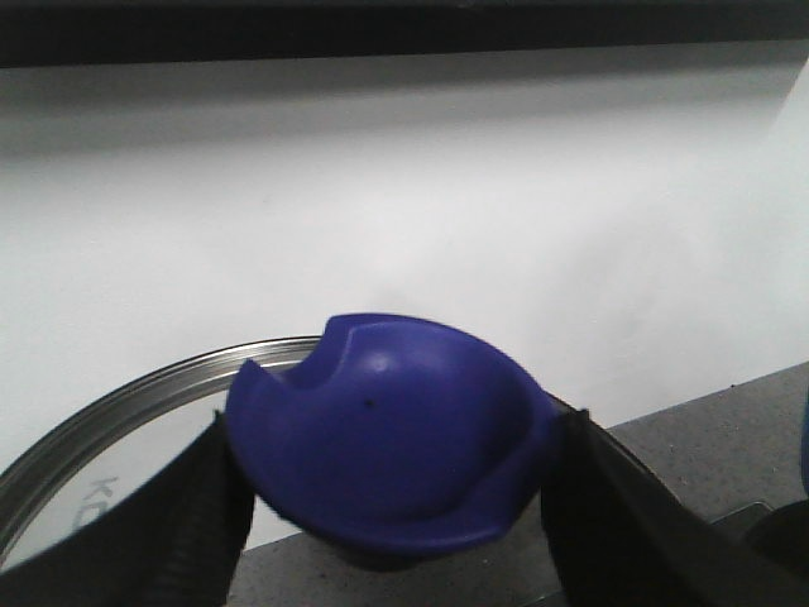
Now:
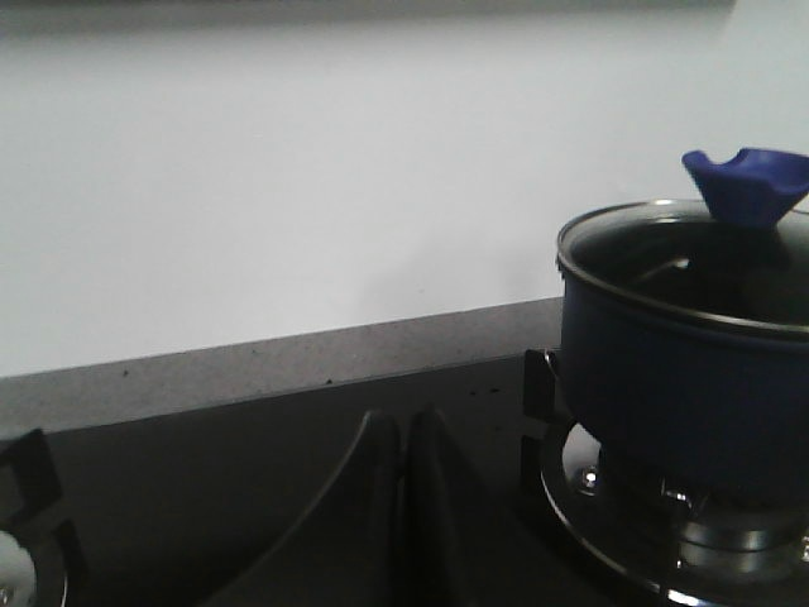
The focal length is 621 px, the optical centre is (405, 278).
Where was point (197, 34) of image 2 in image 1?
[40, 176]
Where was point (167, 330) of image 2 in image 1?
out of view
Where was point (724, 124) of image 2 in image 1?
[750, 237]
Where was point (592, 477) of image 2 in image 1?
out of view
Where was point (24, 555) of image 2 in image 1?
out of view
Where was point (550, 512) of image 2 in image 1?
out of view
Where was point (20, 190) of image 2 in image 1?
out of view
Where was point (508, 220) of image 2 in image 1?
hidden
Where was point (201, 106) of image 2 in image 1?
[52, 287]
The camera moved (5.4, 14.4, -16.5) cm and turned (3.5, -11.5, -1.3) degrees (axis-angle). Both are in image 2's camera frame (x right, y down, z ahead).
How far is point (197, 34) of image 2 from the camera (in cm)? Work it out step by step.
In image 1: (40, 176)
Lens distortion: small
Without the rotation = (40, 176) rotated by (-3.5, 11.5, 1.3) degrees = (196, 216)
Shift in y = 216 − 34 = 182 px
Pixels from centre = 216 − 278 = -62 px
Depth = (focal length × move down − pixels from centre × move ahead) ÷ shift = (621 × 14.4 − (-62) × (-16.5)) ÷ 182 = (8942.4 − 1023) ÷ 182 = 7919.4 ÷ 182 = 43.5 cm
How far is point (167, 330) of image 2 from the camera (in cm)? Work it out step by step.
In image 1: out of view, so can't triangulate
Depth ≈ 51.7 cm
